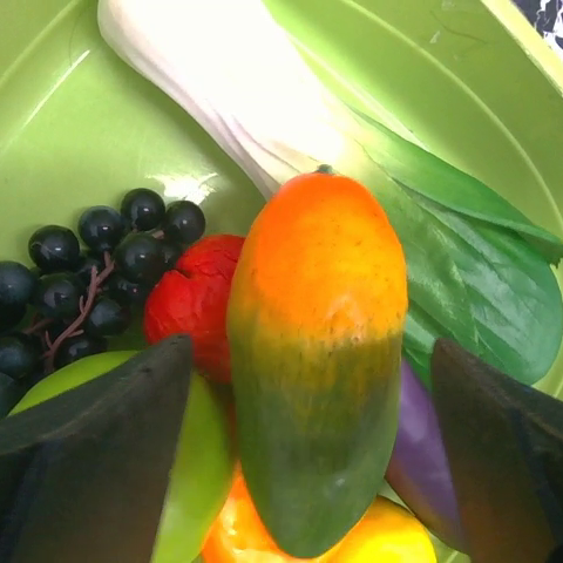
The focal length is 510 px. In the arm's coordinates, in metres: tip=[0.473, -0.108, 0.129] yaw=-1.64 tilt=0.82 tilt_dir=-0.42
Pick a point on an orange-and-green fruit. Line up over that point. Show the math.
Orange-and-green fruit: at (320, 286)
Spot straight below the gripper: (308, 346)
Error right in the picture ≈ 0.000 m
Error up in the picture ≈ 0.018 m
Picture right, in the arm's axes = (cos(yaw), sin(yaw)) = (cos(-1.64), sin(-1.64)) = (-0.069, -0.998)
Picture up, in the arm's axes = (-sin(yaw), cos(yaw)) = (0.998, -0.069)
Move = error right × picture right + error up × picture up = 0.000 × (-0.069, -0.998) + 0.018 × (0.998, -0.069) = (0.018, -0.001) m
Goal = tip + move = (0.473, -0.108) + (0.018, -0.001) = (0.491, -0.109) m
Distance to move = √(0.018² + (-0.001)²) = 0.018 m
Lined up before the move (within 0.02 m)? 0.018 < 0.02, so yes
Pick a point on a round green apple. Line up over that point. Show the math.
Round green apple: at (203, 456)
Spot straight below the gripper: (308, 346)
Error right in the picture ≈ -0.030 m
Error up in the picture ≈ -0.037 m
Picture right, in the arm's axes = (cos(yaw), sin(yaw)) = (cos(-1.64), sin(-1.64)) = (-0.069, -0.998)
Picture up, in the arm's axes = (-sin(yaw), cos(yaw)) = (0.998, -0.069)
Move = error right × picture right + error up × picture up = -0.030 × (-0.069, -0.998) + (-0.037) × (0.998, -0.069) = (-0.035, 0.032) m
Goal = tip + move = (0.473, -0.108) + (-0.035, 0.032) = (0.438, -0.076) m
Distance to move = √((-0.035)² + 0.032²) = 0.047 m
Lined up before the move (within 0.02 m)? 0.047 ≥ 0.02, so no
